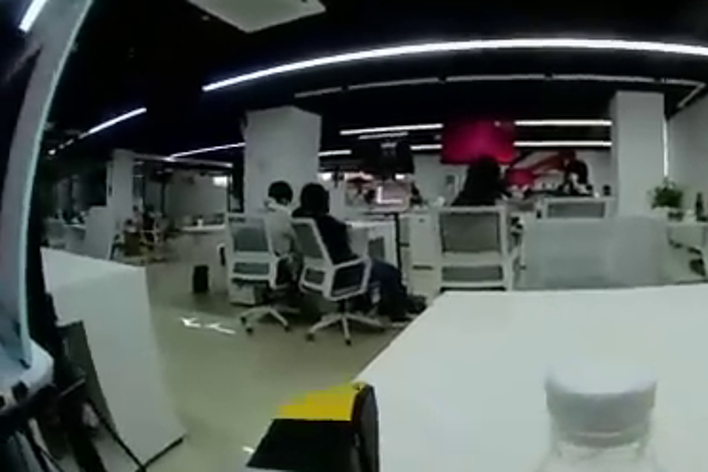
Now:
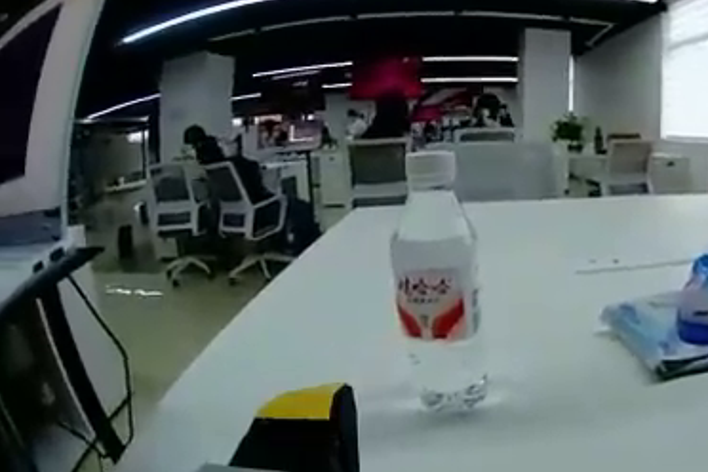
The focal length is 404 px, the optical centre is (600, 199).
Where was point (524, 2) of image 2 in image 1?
[614, 64]
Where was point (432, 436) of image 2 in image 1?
out of view
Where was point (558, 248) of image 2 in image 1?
[697, 367]
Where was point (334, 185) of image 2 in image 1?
[423, 246]
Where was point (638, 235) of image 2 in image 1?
out of view
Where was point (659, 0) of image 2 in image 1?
out of view
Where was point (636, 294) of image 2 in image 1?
out of view
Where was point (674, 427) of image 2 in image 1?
out of view
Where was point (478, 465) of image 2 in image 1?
out of view
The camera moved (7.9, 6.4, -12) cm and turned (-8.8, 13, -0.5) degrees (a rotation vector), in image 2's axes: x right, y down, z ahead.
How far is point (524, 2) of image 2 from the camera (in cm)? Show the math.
Match in image 1: (614, 64)
Lens distortion: too large to triangulate
Depth ≈ 448.8 cm
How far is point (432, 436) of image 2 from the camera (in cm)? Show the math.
Match in image 1: out of view, so can't triangulate
Depth ≈ 21.7 cm
